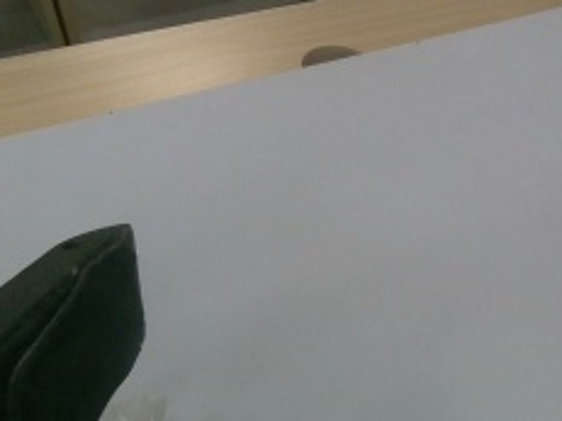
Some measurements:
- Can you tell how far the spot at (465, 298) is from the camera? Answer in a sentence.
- That's 0.223 metres.
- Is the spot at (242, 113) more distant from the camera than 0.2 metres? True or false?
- True.
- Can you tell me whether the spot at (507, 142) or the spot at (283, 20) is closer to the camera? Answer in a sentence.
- That would be the spot at (507, 142).
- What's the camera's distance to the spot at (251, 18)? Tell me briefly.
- 0.407 metres.
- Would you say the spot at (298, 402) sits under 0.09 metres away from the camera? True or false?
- False.
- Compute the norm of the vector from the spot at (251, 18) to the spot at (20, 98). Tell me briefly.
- Somewhere around 0.173 metres.
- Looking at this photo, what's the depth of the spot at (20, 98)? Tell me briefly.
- Close to 0.332 metres.
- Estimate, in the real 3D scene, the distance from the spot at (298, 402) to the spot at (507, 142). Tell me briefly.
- Around 0.194 metres.
